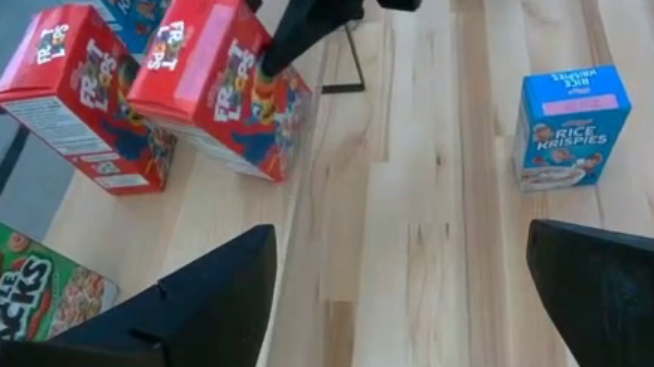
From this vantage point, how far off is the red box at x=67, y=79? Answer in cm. 27.7 cm.
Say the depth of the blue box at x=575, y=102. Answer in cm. 36.8 cm.
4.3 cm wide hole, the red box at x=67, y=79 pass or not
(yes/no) No.
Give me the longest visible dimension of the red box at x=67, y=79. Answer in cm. 12.3 cm.
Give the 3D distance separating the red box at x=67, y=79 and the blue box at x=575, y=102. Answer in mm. 346 mm.
